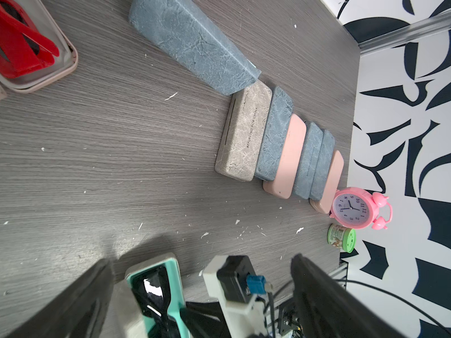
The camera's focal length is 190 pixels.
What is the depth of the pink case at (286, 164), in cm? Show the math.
Physical size ≈ 16.7 cm
Endpoints: (274, 194), (304, 123)
Size in pixels = sqrt((304 - 274)^2 + (194 - 123)^2) = 77 px
Depth = focal length * physical size / size in pixels = 190 * 16.7 / 77 = 41.2 cm
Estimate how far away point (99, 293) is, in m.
0.09
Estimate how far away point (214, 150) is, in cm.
31.6
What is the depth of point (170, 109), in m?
0.27
